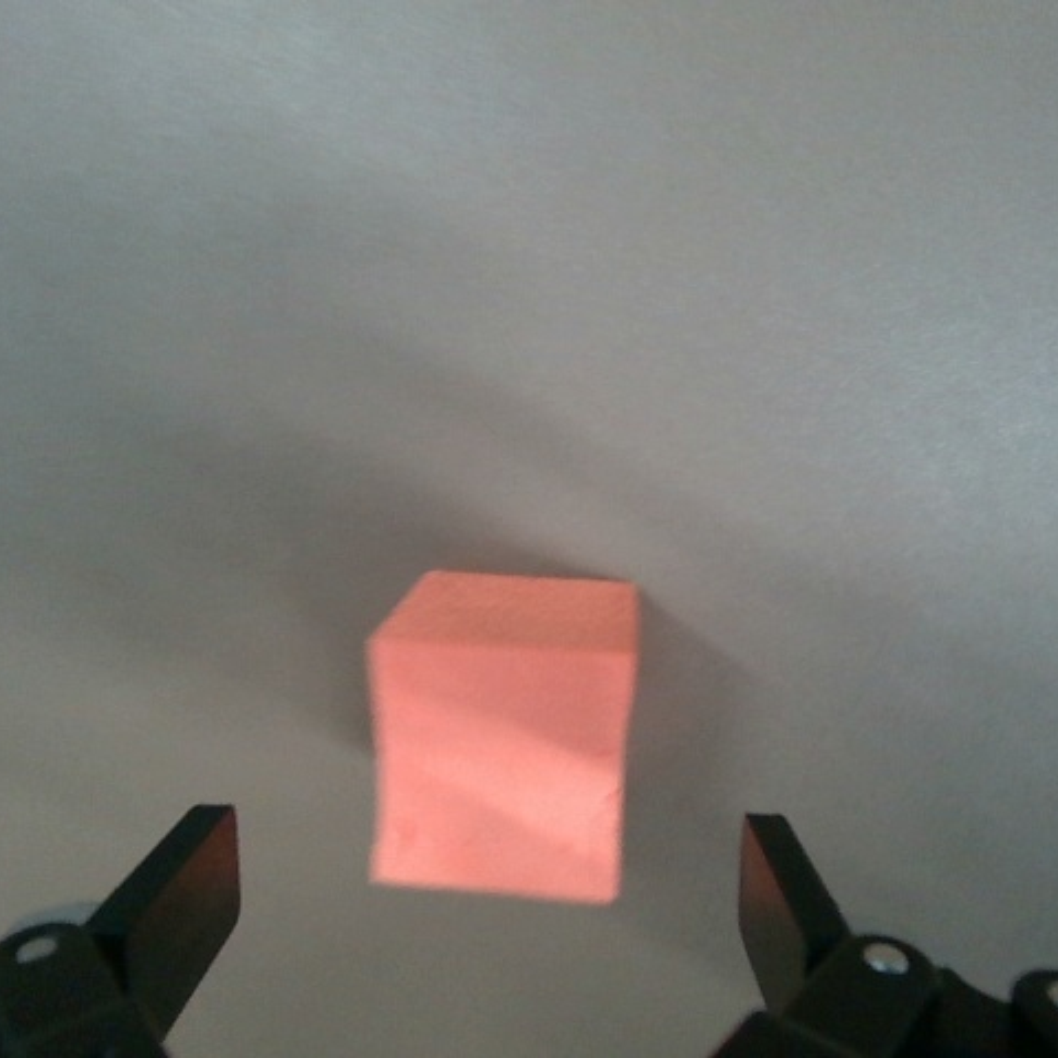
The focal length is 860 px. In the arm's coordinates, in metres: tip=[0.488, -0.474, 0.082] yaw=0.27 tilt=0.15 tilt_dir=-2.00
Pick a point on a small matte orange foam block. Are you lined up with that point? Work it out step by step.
Small matte orange foam block: at (501, 673)
Where the gripper would land: (512, 784)
Error right in the image ≈ -0.002 m
Error up in the image ≈ 0.027 m
Image right, in the arm's axes = (cos(yaw), sin(yaw)) = (cos(0.27), sin(0.27)) = (0.964, 0.267)
Image up, in the arm's axes = (-sin(yaw), cos(yaw)) = (-0.267, 0.964)
Move = error right · image right + error up · image up = -0.002 · (0.964, 0.267) + 0.027 · (-0.267, 0.964) = (-0.009, 0.025) m
Target = tip + move = (0.488, -0.474) + (-0.009, 0.025) = (0.479, -0.449) m
Distance to move = √((-0.009)² + 0.025²) = 0.027 m
Lined up (within 0.02 m)? 0.027 ≥ 0.02, so no
